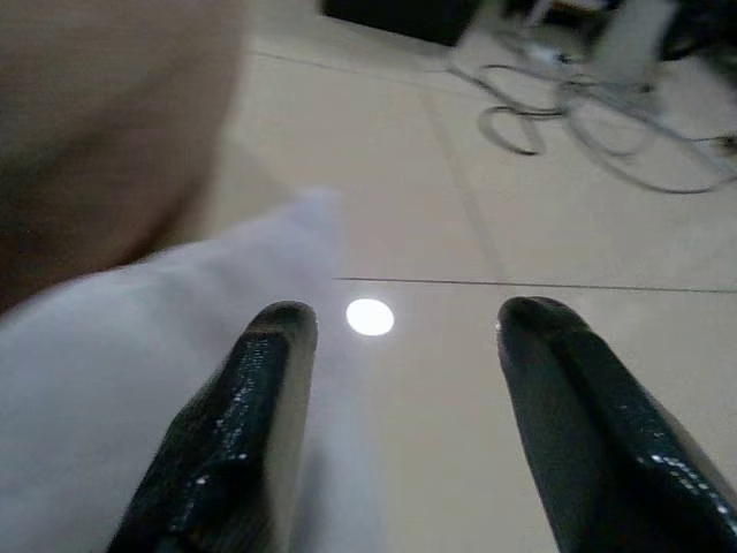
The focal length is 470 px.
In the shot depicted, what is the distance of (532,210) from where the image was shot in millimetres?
853

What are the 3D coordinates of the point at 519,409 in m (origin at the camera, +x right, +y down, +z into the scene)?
(0.029, 0.026, 0.091)

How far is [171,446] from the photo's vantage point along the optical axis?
0.201 feet

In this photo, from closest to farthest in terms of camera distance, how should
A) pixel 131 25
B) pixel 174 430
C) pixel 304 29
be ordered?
1. pixel 174 430
2. pixel 131 25
3. pixel 304 29

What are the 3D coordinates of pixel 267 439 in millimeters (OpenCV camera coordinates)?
(-13, 21, 61)

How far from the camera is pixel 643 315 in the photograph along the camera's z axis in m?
0.790

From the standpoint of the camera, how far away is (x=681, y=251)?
912 millimetres

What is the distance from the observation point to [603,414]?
6.3 centimetres

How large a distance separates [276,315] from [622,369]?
0.059 meters

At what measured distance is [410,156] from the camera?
32.97 inches

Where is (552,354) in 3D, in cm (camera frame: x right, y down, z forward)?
(2.9, 1.3, 7.7)

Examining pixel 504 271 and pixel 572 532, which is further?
pixel 504 271

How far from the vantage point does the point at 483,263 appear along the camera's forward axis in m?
0.756

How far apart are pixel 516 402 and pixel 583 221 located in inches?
34.25

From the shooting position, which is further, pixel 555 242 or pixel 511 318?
pixel 555 242

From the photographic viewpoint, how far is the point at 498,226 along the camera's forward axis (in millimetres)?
809

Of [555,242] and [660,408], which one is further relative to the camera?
[555,242]

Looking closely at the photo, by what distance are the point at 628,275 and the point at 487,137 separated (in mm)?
367

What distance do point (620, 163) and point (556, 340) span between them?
1114mm

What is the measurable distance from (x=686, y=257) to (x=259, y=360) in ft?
3.430

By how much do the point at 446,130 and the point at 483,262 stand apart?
0.298m

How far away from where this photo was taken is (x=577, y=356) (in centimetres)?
7.3

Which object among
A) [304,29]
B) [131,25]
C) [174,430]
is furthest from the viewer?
[304,29]
